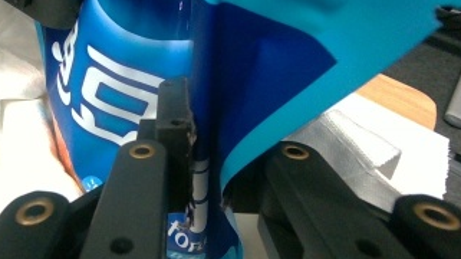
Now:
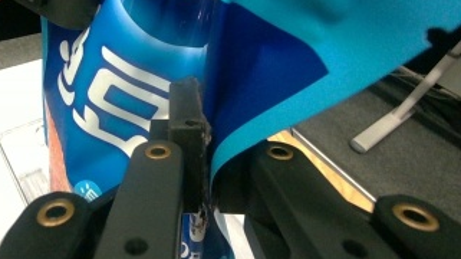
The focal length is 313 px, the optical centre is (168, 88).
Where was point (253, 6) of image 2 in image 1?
moved
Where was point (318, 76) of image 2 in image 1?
on the gripper
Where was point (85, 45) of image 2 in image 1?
moved
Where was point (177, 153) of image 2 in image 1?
on the gripper
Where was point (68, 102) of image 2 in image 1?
moved
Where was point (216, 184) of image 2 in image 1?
moved
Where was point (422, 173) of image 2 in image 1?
hidden
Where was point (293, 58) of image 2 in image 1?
on the gripper
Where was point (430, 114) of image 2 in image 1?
out of view
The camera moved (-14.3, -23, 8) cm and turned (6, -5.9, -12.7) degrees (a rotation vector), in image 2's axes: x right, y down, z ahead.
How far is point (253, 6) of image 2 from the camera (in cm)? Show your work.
In image 1: it moved, so can't triangulate
Depth ≈ 6.5 cm
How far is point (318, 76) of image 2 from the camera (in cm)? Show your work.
In image 1: it moves with the camera, so can't triangulate
Depth ≈ 5.6 cm
